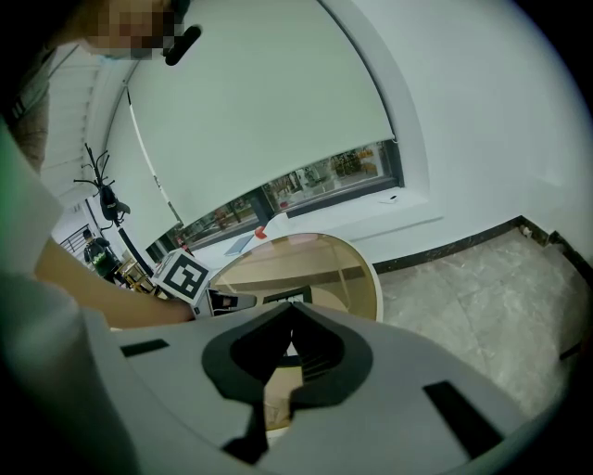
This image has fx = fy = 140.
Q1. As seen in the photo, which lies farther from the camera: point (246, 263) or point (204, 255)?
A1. Point (204, 255).

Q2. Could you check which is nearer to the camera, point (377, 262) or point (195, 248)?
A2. Point (377, 262).

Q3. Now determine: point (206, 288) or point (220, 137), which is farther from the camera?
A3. Point (220, 137).

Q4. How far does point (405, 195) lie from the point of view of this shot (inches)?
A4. 23.4in.

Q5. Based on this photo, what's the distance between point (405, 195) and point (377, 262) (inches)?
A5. 14.9in.

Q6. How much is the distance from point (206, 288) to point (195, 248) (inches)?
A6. 62.7in.

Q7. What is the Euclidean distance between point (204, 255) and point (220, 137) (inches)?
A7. 37.0in.

